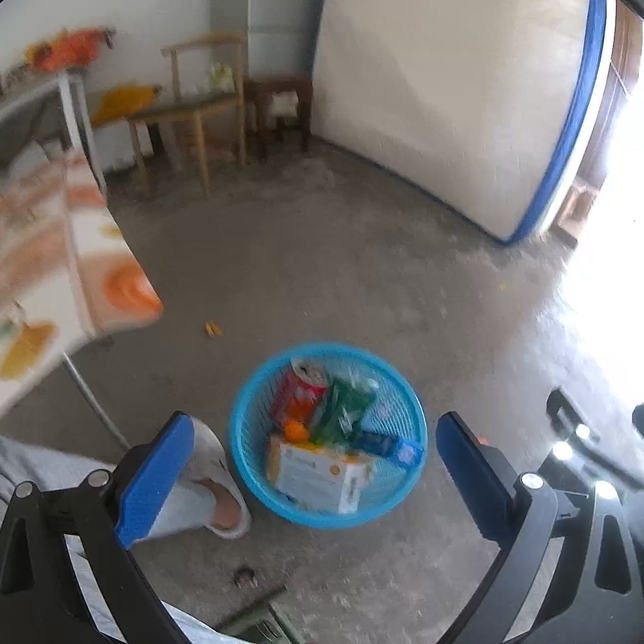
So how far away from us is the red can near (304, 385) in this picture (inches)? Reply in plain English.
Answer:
The red can near (304, 385) has a depth from the camera of 15.3 inches.
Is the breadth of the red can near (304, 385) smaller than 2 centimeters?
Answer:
No
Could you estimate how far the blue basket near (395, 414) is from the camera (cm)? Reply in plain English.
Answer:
The distance between the lens and the blue basket near (395, 414) is 40.7 centimeters.
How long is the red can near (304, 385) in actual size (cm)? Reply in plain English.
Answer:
Along its longest axis, the red can near (304, 385) measures 8.6 centimeters.
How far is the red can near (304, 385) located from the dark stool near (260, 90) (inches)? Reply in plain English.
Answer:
In the real scene, the red can near (304, 385) and the dark stool near (260, 90) are separated by 51.7 inches, point to point.
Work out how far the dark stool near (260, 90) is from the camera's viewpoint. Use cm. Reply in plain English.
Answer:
The dark stool near (260, 90) appears at a camera distance of 100.7 centimeters.
